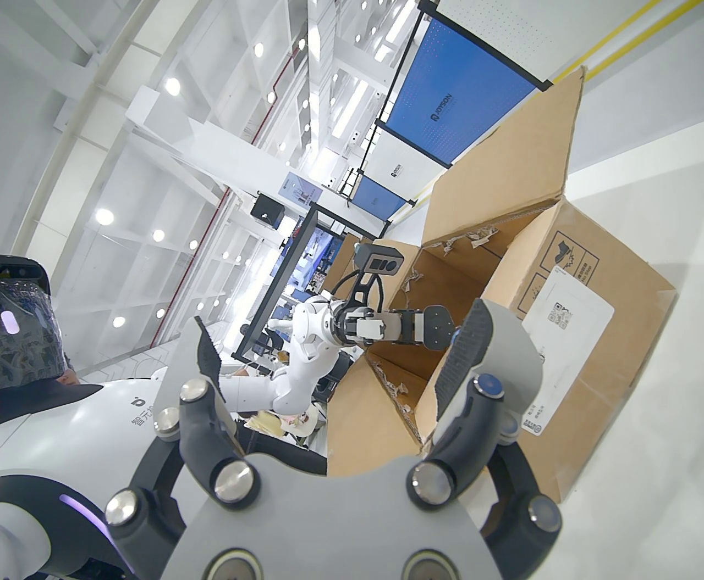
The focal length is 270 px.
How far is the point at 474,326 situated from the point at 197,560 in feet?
0.306

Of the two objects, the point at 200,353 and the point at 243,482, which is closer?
the point at 243,482

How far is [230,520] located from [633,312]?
1.102ft

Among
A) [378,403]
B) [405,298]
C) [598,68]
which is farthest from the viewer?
[598,68]

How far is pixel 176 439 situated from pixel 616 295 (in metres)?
0.326

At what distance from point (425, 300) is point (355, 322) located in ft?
0.681

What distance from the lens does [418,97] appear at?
2500 mm

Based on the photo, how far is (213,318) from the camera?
6.578 meters

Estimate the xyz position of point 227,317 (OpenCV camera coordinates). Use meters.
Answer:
(-2.895, 0.706, 6.653)

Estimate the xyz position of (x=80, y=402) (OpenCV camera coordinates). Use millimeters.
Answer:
(-375, 158, 363)

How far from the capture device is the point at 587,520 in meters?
0.215

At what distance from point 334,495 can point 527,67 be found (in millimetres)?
2742

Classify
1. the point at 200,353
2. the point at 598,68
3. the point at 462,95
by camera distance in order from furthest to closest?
the point at 462,95 → the point at 598,68 → the point at 200,353

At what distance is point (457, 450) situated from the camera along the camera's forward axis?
6.3cm

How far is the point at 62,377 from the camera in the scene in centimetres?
40.7

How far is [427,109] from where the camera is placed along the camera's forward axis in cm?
258.2

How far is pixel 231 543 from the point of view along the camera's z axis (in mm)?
51

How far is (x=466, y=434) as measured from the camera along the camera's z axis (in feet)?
0.213

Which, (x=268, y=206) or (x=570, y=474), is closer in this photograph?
(x=570, y=474)

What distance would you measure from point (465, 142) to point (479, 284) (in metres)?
2.948

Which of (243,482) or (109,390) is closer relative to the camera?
(243,482)

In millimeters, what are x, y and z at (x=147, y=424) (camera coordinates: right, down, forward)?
(-265, 181, 355)

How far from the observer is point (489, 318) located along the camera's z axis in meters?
0.083
